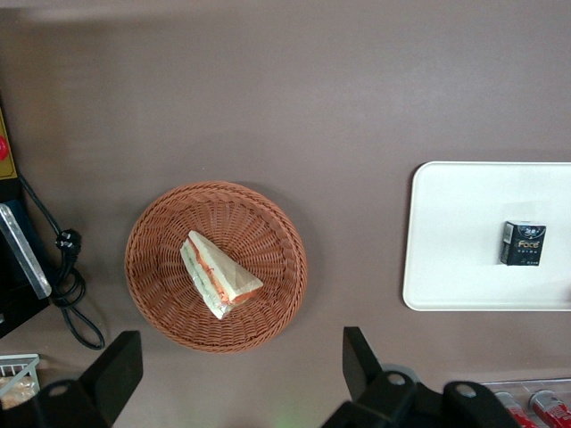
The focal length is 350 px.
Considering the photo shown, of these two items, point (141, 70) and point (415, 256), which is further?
point (415, 256)

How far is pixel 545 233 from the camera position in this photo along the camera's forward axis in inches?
23.27

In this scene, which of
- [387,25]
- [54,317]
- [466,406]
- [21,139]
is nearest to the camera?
[466,406]

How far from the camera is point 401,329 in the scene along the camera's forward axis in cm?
63.4

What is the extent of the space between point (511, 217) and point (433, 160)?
6.73 inches

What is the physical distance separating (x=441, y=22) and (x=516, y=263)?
404 mm

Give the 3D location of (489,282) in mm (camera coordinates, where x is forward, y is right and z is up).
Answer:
(611, 358, -113)

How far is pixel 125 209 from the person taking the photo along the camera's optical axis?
58.4 cm

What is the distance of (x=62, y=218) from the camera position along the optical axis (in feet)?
1.929

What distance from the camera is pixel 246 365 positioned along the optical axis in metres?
0.652

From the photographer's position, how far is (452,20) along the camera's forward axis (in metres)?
0.516

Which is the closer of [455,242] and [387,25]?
[387,25]

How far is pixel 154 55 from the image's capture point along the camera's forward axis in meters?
0.529

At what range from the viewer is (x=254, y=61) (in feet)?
1.740

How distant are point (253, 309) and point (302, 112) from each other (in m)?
0.345

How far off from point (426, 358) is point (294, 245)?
13.90 inches

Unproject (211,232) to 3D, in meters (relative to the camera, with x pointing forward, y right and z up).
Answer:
(0.581, -0.128, -0.023)

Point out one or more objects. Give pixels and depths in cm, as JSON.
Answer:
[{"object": "small black box", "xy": [522, 243], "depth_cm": 56.5}, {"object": "tray", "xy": [445, 232], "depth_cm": 59.0}, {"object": "basket", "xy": [152, 294], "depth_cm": 58.2}]
